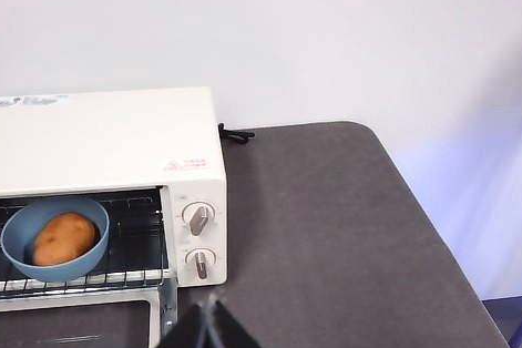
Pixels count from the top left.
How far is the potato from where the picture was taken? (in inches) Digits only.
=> 21.9
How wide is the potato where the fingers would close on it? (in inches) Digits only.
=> 2.9
